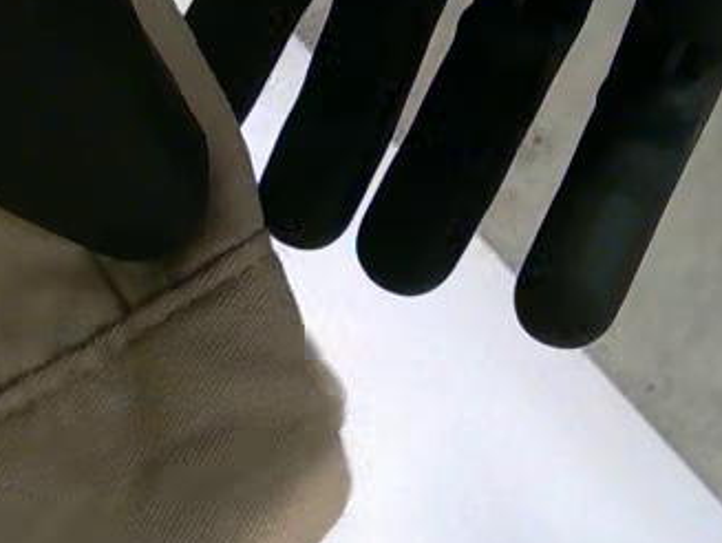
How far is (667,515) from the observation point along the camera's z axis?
1.720ft

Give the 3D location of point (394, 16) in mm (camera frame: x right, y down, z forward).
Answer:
(5, -40, 139)

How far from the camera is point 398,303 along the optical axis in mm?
442

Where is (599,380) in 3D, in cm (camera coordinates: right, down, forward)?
(16.8, 7.8, 62.8)

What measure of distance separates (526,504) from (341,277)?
0.435ft

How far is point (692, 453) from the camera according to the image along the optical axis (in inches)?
25.18

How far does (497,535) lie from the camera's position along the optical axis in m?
0.348

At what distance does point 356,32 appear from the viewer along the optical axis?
0.139 meters

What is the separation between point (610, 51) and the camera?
0.611m

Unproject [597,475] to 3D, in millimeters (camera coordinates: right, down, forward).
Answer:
(128, 112, 480)

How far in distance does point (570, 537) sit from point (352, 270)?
0.525ft

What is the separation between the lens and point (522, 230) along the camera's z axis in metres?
0.652

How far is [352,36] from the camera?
0.458ft

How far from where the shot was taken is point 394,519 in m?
0.300
